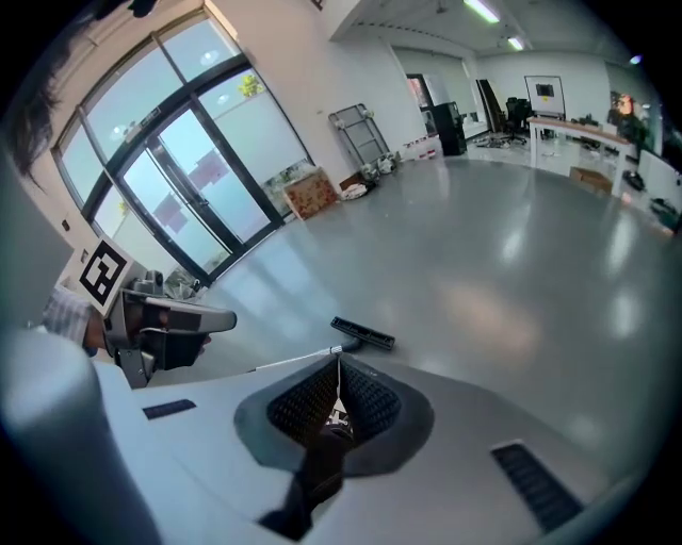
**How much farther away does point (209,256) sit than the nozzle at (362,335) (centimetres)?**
150

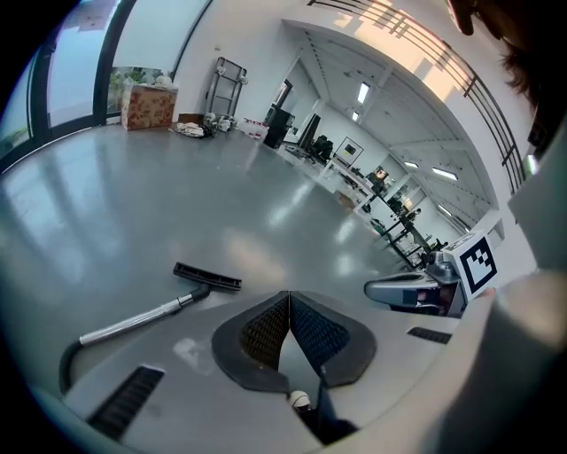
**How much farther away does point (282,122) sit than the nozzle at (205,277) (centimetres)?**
248

